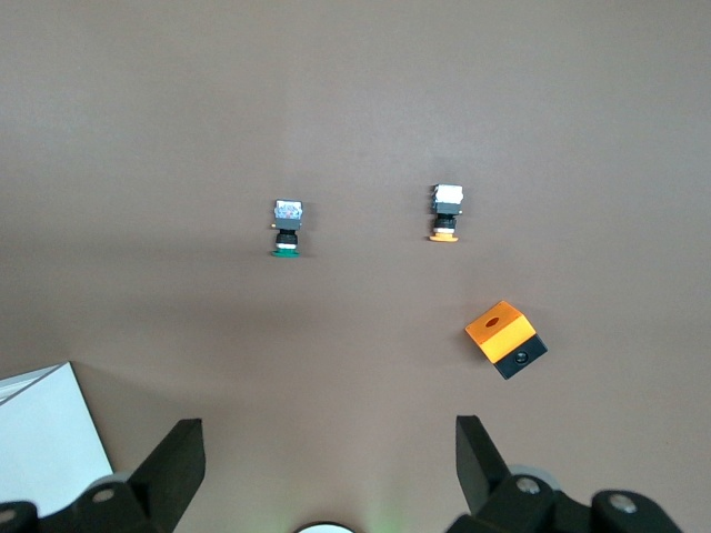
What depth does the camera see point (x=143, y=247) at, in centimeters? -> 60.1 cm
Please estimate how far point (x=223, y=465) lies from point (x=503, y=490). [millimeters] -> 670 mm
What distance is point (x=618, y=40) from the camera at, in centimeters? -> 56.9 cm
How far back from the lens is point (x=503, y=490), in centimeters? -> 10.5 cm
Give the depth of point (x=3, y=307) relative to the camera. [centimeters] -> 60.8 cm
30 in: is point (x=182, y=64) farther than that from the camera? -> no
